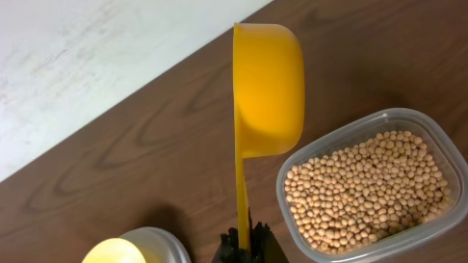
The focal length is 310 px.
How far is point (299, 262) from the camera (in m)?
0.354
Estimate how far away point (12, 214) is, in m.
0.617
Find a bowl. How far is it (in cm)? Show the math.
Location: (400, 119)
Edges: (288, 225), (459, 152)
Size in pixels = sqrt((459 - 288)^2 + (225 - 152)^2) = 186 px
Real size: about 15.9 cm
Depth = focal length * real size / size in pixels = 310 * 15.9 / 186 = 26.5 cm
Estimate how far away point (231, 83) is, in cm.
49.0
